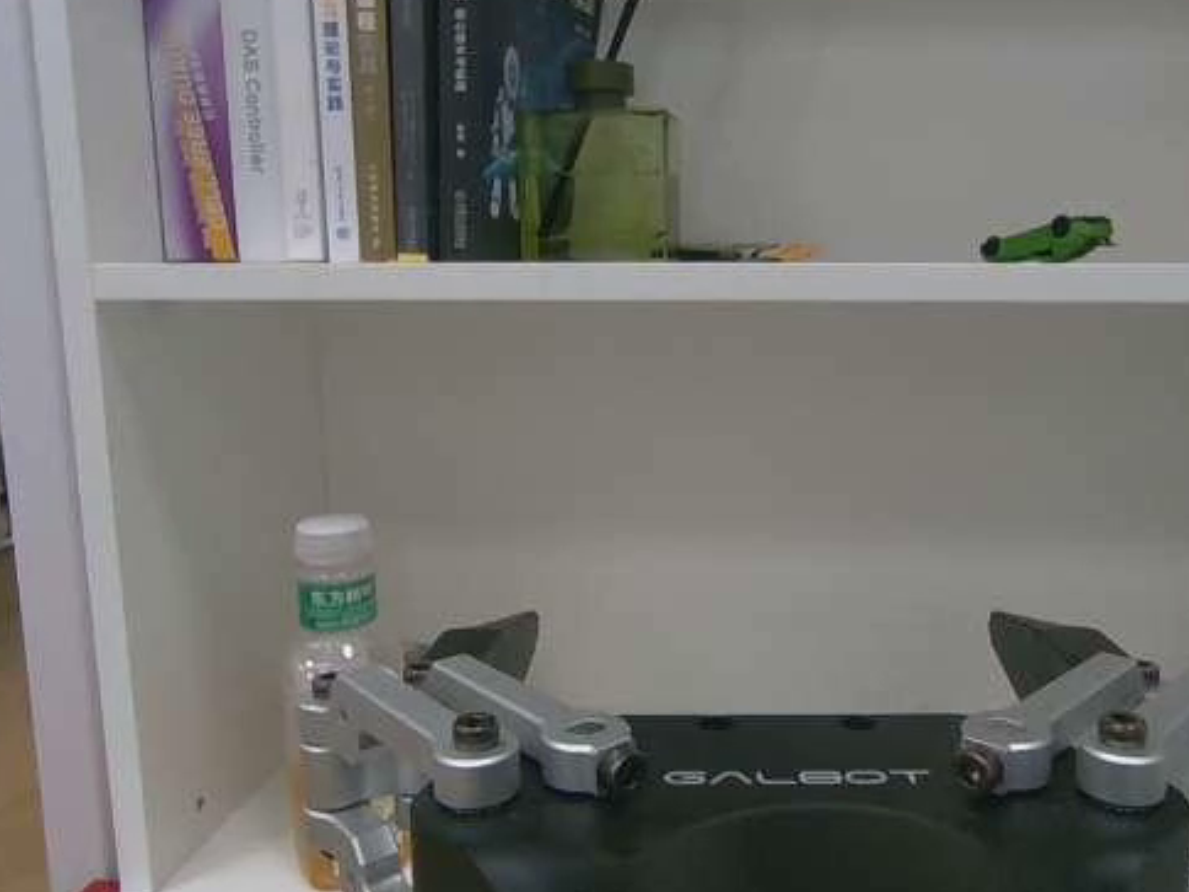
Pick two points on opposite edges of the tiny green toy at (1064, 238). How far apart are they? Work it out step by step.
Actual size ≈ 7.7 cm
Opposite edges: (986, 238), (1111, 238)
Size in pixels = 1111 - 986 = 125 px
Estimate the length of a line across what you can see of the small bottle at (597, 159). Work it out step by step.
Actual size ≈ 9.4 cm
Opposite edges: (519, 159), (676, 159)
Size in pixels = 676 - 519 = 157 px
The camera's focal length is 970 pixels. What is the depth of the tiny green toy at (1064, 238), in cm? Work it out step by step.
Depth = focal length · actual size / size in pixels = 970 · 7.7 / 125 = 59.8 cm
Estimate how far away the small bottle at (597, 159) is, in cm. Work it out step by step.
Depth = focal length · actual size / size in pixels = 970 · 9.4 / 157 = 58.1 cm
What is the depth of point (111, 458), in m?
0.499
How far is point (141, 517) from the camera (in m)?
0.521
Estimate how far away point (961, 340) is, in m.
0.705
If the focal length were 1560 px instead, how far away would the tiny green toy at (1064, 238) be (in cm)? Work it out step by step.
Depth = focal length · actual size / size in pixels = 1560 · 7.7 / 125 = 96.1 cm
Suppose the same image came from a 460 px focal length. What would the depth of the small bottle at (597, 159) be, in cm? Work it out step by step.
Depth = focal length · actual size / size in pixels = 460 · 9.4 / 157 = 27.5 cm
